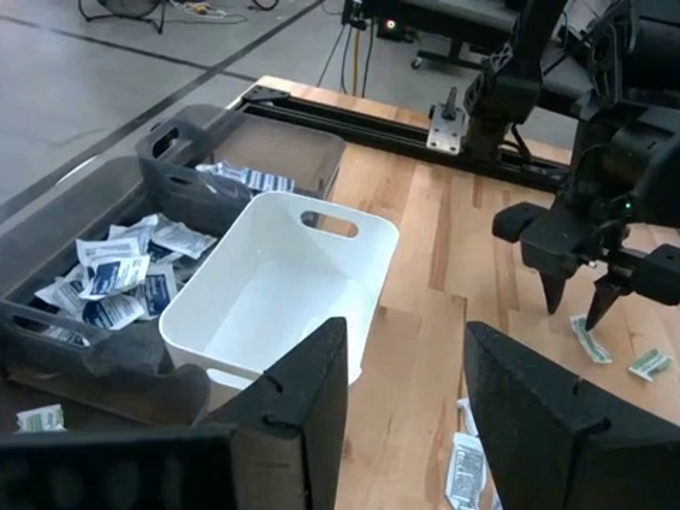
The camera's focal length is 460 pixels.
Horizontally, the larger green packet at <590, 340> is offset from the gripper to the right.
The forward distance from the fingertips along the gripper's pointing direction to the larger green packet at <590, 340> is 12.4 inches.
